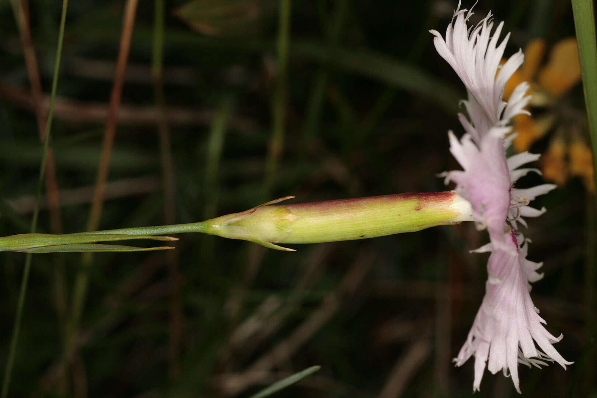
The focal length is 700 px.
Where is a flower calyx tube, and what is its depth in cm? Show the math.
Pixel: (342, 219)
Edges: (206, 229), (468, 208)
Apparent size = √((468 - 206)² + (229 - 208)²) = 263 px
Real size ≈ 2.3 cm
Distance = focal length · real size / apparent size = 700 · 2.3 / 263 = 6.1 cm
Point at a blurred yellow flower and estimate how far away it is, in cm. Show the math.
Pixel: (547, 97)
Edges: (540, 39), (565, 182)
Apparent size = √((565 - 540)² + (182 - 39)²) = 145 px
Real size ≈ 1.9 cm
Distance = focal length · real size / apparent size = 700 · 1.9 / 145 = 9.2 cm
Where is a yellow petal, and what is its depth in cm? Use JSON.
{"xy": [561, 68], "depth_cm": 9.2}
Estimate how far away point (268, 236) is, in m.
0.061
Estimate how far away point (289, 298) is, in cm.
11.8
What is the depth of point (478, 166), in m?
0.056
